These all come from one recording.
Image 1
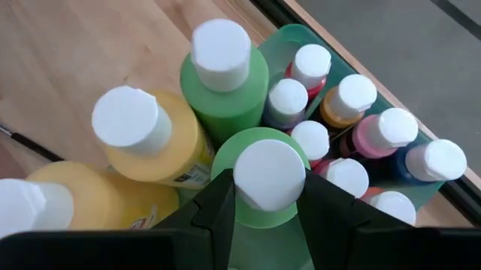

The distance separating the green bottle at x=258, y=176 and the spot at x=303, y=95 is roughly 10cm.
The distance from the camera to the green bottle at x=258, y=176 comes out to 9cm.
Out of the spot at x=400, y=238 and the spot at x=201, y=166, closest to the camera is the spot at x=400, y=238.
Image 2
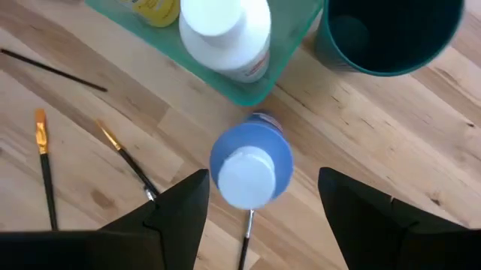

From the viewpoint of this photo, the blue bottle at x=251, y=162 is 11cm away.
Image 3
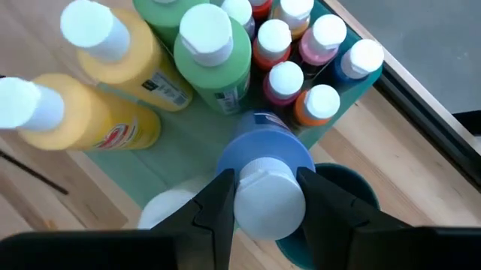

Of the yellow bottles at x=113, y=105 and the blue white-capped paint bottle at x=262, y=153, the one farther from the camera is the yellow bottles.
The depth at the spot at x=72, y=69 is 30cm.
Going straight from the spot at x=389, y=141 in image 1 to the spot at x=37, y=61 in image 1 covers 39cm.
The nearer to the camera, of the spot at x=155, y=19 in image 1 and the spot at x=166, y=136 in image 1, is the spot at x=166, y=136 in image 1.
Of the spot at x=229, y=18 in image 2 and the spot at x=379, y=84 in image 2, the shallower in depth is the spot at x=229, y=18 in image 2.
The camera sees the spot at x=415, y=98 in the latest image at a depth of 27cm.
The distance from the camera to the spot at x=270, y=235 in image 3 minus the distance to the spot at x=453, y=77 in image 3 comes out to -107cm.
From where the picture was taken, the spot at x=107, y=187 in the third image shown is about 29cm away.
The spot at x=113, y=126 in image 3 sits 18cm from the camera.
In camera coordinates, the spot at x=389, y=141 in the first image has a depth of 17cm.
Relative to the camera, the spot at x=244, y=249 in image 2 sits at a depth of 30cm.
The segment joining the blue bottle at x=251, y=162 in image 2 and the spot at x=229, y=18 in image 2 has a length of 6cm.
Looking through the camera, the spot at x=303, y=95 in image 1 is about 17cm away.
